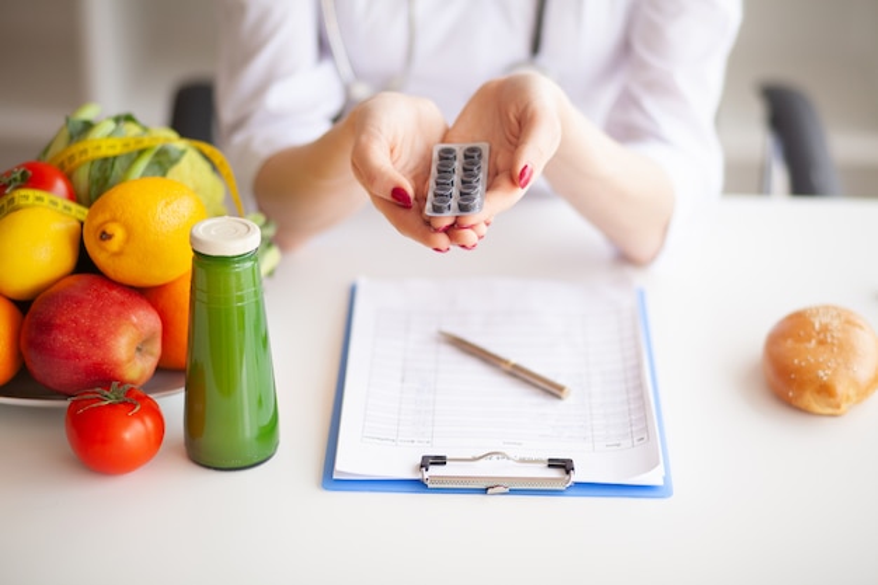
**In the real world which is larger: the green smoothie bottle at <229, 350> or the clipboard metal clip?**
The green smoothie bottle, by longest dimension.

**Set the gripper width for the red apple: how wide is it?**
3.6 inches

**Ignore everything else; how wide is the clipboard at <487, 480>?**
That'd be about 8.8 inches.

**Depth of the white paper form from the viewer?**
Close to 45.2 inches.

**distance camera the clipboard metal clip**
The depth is 41.7 inches.

